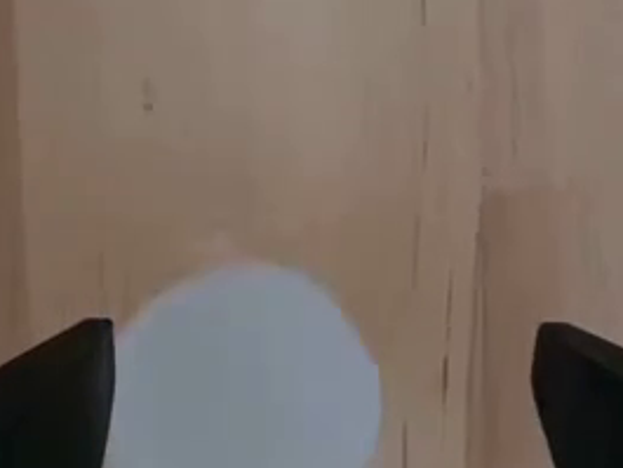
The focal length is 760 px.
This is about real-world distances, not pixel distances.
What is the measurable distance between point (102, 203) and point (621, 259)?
13.0 cm

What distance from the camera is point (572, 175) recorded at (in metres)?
0.194

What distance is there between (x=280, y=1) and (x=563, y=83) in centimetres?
7.3

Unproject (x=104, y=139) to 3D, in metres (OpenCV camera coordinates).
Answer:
(-0.049, -0.022, 0.177)

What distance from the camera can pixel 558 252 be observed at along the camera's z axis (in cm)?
19.4

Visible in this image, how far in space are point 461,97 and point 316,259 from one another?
0.175 feet

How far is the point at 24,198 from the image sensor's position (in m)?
0.175

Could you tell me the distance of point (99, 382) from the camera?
0.308 ft

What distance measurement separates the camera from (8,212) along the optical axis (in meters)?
0.175

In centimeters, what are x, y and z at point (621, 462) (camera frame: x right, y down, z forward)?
(3.6, 2.6, 8.9)

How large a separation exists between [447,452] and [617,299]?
2.28 inches

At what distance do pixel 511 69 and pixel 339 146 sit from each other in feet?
0.154

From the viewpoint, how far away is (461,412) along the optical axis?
7.61 inches

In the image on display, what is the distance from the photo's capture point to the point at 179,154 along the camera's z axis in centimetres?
17.9

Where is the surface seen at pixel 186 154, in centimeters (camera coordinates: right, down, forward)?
(-3.0, -1.9, 18.0)

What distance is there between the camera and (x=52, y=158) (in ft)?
0.575

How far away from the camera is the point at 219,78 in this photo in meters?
0.180
